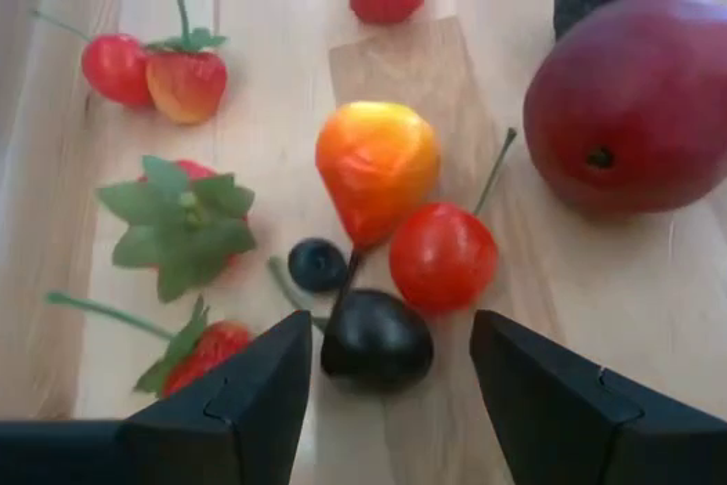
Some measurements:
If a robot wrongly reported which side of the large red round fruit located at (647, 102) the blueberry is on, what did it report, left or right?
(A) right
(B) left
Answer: A
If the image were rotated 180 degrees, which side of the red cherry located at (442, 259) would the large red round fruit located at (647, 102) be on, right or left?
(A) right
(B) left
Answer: B
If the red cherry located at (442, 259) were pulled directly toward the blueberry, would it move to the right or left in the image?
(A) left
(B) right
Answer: A
